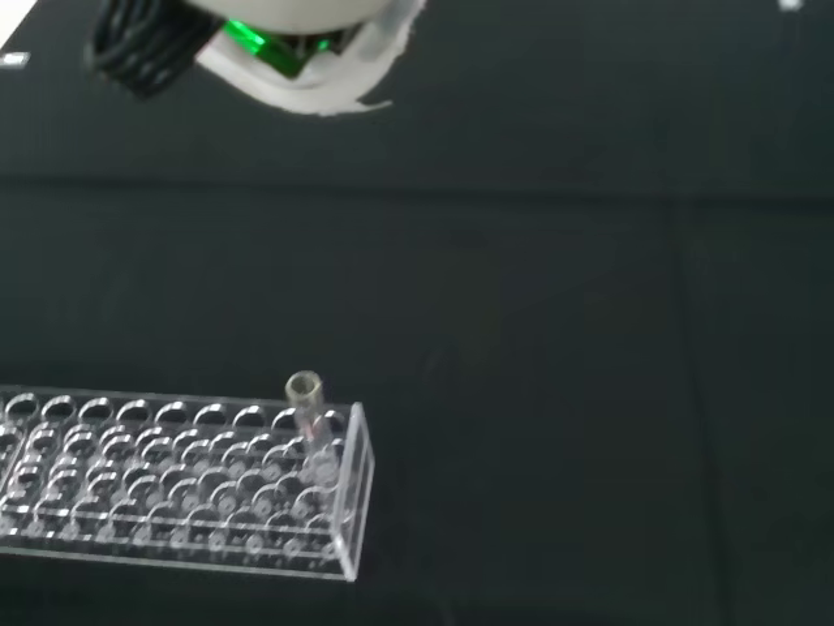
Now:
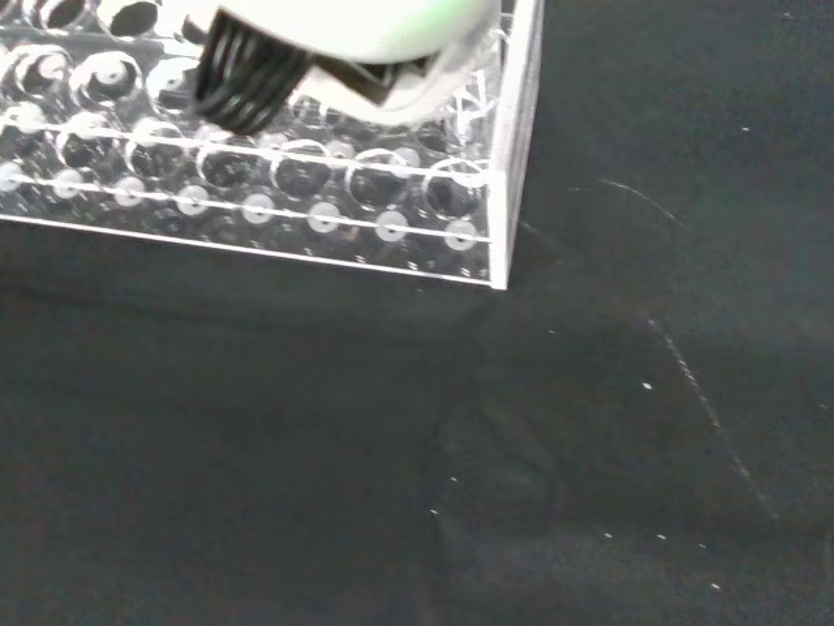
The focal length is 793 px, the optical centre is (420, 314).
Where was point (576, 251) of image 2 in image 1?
[389, 558]
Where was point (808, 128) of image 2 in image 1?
[510, 482]
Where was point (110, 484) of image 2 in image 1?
out of view
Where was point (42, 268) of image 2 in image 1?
[85, 588]
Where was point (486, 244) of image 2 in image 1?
[338, 559]
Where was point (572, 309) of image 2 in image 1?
[387, 593]
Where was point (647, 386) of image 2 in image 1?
out of view
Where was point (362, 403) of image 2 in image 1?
out of view
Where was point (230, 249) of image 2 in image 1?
[195, 570]
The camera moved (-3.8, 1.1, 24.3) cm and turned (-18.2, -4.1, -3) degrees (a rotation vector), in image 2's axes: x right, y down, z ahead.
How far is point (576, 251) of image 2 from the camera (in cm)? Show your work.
Same point in image 1: (389, 558)
Lens distortion: small
Corrected for the turn = (389, 558) rotated by (18.2, 4.1, 3) degrees = (441, 298)
Shift in x = 441 - 576 = -135 px
Pixels from centre = 441 - 420 = 21 px
Depth = (focal length * move right - pixels from centre * move ahead) / shift = (793 * (-3.8) - 21 * 24.3) / (-135) = (-3013.4 - 510.3) / (-135) = -3523.7 / (-135) = 26.1 cm
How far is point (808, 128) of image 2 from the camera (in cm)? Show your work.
Same point in image 1: (510, 482)
Lens distortion: small
Corrected for the turn = (510, 482) rotated by (18.2, 4.1, 3) degrees = (564, 234)
Shift in x = 564 - 808 = -244 px
Pixels from centre = 564 - 420 = 144 px
Depth = (focal length * move right - pixels from centre * move ahead) / shift = (793 * (-3.8) - 144 * 24.3) / (-244) = (-3013.4 - 3499.2) / (-244) = -6512.6 / (-244) = 26.7 cm
